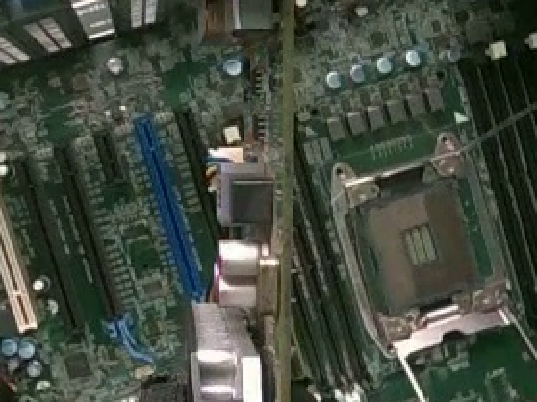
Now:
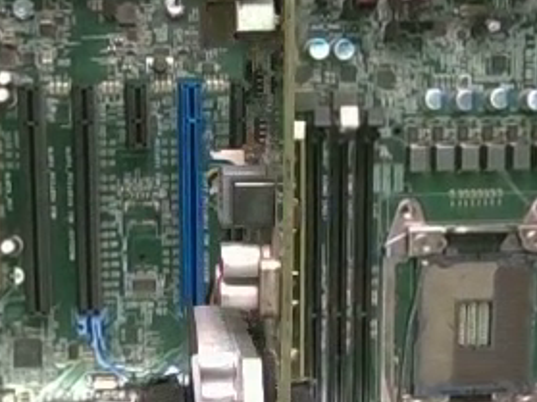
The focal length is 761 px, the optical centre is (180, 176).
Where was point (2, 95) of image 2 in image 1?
[3, 170]
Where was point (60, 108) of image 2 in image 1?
[50, 168]
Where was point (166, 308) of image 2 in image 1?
[174, 300]
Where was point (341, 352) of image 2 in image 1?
[321, 297]
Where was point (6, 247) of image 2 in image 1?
[38, 286]
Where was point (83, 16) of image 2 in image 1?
[48, 93]
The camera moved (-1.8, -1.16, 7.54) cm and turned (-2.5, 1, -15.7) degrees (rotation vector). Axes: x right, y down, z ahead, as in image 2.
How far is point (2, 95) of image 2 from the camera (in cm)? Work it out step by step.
In image 1: (3, 170)
Lens distortion: small
Corrected for the turn = (3, 170) rotated by (2.5, -1, 15.7) degrees = (1, 87)
Parallax in y = 87 - 95 = -8 px, too small to triangulate
Depth by eye ≈ 28.5 cm
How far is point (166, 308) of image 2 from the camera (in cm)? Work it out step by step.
In image 1: (174, 300)
Lens distortion: small
Corrected for the turn = (174, 300) rotated by (2.5, -1, 15.7) degrees = (132, 259)
Parallax in y = 259 - 308 = -49 px
Pixels from centre = 259 - 176 = 83 px
Depth = (focal length × move down - pixels from centre × move ahead) / parallax = (761 × (-1.16) - 83 × 7.54) / (-49) = (-882.76 - 625.82) / (-49) = -1508.58 / (-49) = 30.8 cm
